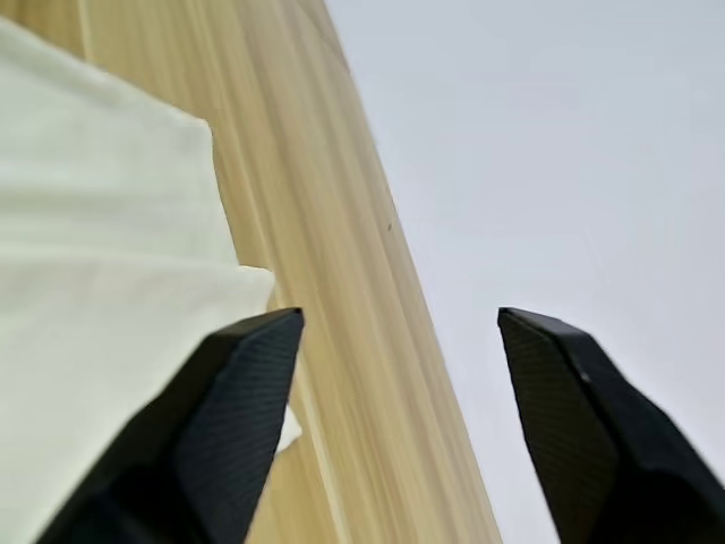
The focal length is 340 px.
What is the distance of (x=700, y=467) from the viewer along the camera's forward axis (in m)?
0.050

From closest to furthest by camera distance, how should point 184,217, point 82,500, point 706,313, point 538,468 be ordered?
point 82,500, point 538,468, point 184,217, point 706,313

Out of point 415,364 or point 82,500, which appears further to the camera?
point 415,364

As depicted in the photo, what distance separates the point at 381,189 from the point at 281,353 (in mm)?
591

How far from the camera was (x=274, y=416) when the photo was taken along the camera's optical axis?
8.1cm

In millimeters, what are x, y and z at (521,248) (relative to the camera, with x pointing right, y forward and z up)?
(255, 576, 72)

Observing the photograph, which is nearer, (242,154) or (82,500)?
(82,500)

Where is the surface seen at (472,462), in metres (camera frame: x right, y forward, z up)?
(0.181, 0.601, -0.299)

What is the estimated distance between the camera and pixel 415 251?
642 mm

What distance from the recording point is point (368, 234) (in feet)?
1.662

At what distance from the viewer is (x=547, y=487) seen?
0.072 metres

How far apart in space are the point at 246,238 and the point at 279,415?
0.212 m

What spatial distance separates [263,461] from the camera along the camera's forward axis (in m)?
0.075

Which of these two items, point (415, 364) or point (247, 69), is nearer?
point (247, 69)

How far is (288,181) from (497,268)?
0.390 meters

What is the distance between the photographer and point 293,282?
30.4 cm

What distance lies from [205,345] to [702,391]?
26.35 inches

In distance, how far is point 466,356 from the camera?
59.8 centimetres

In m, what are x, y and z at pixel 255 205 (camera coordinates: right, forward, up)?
(-0.097, 0.294, 0.073)

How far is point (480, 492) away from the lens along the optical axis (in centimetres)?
58.1

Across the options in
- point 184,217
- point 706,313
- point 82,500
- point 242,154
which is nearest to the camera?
point 82,500

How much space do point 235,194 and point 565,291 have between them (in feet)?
1.665

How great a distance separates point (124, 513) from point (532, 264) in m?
0.608
